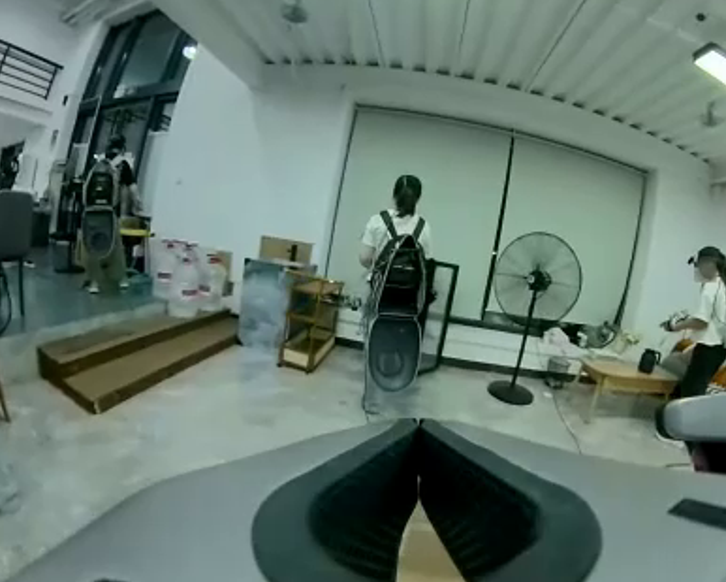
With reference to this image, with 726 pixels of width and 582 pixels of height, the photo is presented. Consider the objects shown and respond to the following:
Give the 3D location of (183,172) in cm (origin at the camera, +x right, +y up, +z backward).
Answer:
(-229.1, 143.6, -323.2)

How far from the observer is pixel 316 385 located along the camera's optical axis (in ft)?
7.013

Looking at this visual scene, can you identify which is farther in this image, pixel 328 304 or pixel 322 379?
pixel 328 304

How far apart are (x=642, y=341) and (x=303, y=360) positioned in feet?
11.883

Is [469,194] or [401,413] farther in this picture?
[469,194]

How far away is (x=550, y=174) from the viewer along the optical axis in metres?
2.520

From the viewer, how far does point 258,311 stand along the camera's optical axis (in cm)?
253.5

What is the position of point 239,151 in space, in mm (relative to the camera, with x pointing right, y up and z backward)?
(-1454, 1564, -3030)

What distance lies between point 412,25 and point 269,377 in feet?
9.884

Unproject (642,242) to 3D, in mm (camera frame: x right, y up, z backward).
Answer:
(3152, 548, -2280)

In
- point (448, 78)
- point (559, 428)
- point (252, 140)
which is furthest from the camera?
point (252, 140)

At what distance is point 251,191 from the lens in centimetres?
304.8

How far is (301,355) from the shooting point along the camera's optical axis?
2319 millimetres

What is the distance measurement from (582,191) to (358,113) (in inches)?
105.29

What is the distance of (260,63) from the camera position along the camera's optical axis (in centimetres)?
266.8

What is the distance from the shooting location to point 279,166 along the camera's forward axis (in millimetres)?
2948

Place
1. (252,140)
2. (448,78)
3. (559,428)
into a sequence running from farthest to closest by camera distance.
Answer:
(252,140), (448,78), (559,428)

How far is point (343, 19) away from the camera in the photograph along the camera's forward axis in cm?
187.0

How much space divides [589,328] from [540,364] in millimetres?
775

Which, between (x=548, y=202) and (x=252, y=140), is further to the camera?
(x=252, y=140)

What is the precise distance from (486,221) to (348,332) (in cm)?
186.2

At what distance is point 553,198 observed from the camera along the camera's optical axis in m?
2.548

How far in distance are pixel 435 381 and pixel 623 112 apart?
3301 millimetres
